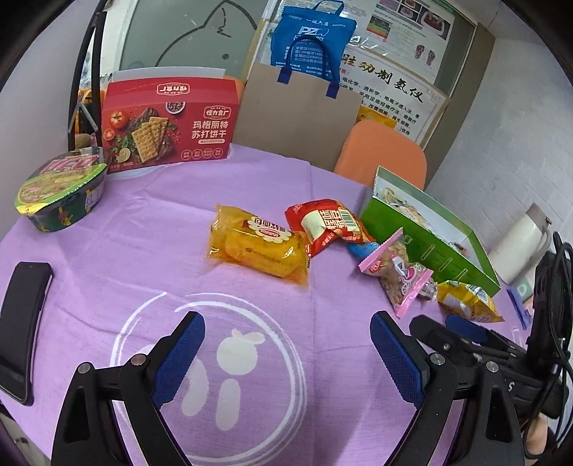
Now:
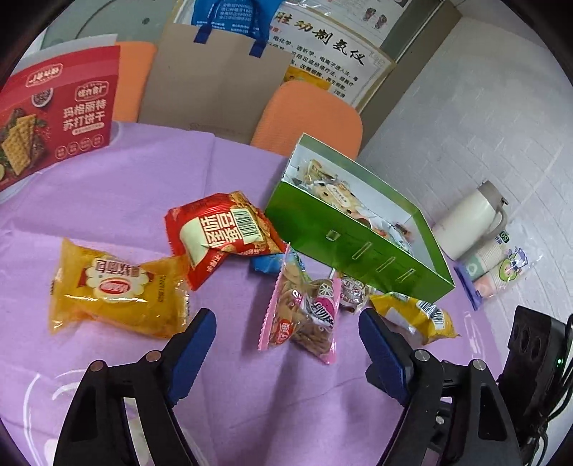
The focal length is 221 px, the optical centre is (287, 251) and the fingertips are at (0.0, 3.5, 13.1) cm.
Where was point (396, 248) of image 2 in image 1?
[453, 251]
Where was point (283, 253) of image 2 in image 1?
[372, 243]
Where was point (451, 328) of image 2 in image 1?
[494, 309]
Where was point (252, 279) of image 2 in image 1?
[350, 258]
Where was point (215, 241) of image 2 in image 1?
[329, 225]
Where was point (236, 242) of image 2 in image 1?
[343, 228]
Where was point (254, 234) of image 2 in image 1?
[354, 226]
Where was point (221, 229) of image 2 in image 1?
[333, 219]
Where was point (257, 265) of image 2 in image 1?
[352, 250]
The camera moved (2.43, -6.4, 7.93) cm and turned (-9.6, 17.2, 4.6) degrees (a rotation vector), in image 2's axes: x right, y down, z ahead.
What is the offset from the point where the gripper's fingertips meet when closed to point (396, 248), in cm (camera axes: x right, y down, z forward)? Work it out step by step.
In image 1: (453, 251)
Lens distortion: too large to triangulate
Estimated depth: about 21.6 cm
Right of the camera: about 11.6 cm
Down from the camera: about -0.3 cm
From the fingertips = (right, down, depth) - fingertips = (11.6, -0.3, 21.6) - (0.0, 3.5, 13.1) = (11.6, -3.8, 8.5) cm
Between the fingers? no
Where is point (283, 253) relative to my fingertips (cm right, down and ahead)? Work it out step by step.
In image 1: (372, 243)
Lens distortion: small
Without the rotation = (372, 243) rotated by (9.6, -17.2, -4.6) degrees = (300, 203)
Disparity in y = 203 - 253 = -50 px
Pixels from centre = 203 - 251 = -48 px
Depth = (focal length * move down - pixels from centre * move ahead) / disparity = (221 * (-6.4) - (-48) * 7.93) / (-50) = (-1414.4 - (-380.64)) / (-50) = -1033.76 / (-50) = 20.7 cm
Right of the camera = (x - centre x) * depth / focal length = (283 - 287) * 20.7 / 221 = -0.4 cm
Down from the camera = (y - centre y) * depth / focal length = (253 - 251) * 20.7 / 221 = 0.2 cm
From the fingertips = (right, down, depth) - fingertips = (-0.4, 0.2, 20.7) - (0.0, 3.5, 13.1) = (-0.4, -3.3, 7.6) cm
Between the fingers? no
